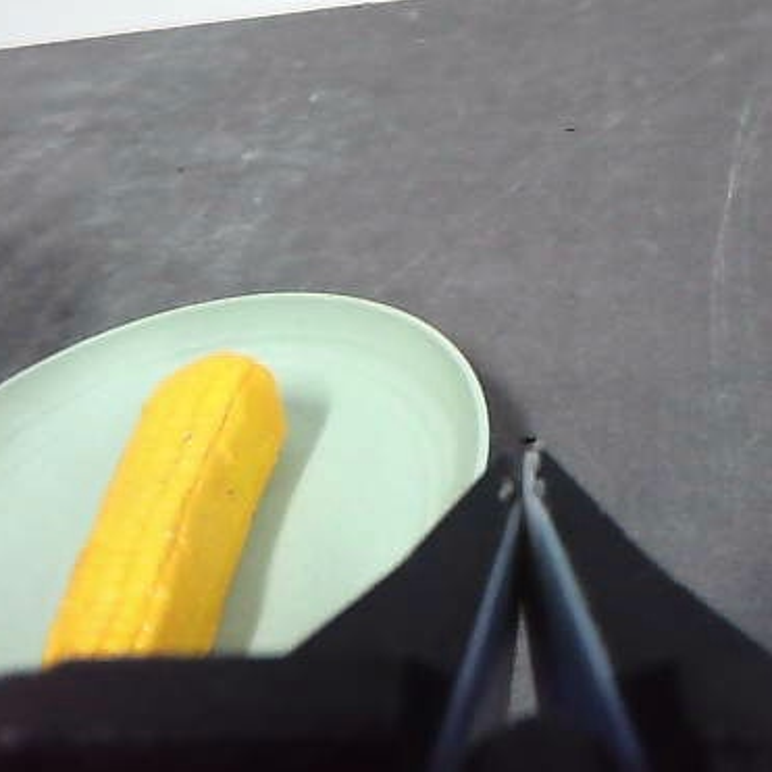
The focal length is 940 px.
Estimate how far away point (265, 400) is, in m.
0.31
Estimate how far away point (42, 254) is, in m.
0.48
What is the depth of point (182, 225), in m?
0.49
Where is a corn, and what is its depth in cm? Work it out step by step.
Position in the image: (177, 508)
Edge pixels: (105, 493), (242, 549)
Span in pixels = √((242 − 105)² + (549 − 493)²) = 148 px
Real span ≈ 4.1 cm
Distance = focal length × real span / span in pixels = 940 × 4.1 / 148 = 26.0 cm
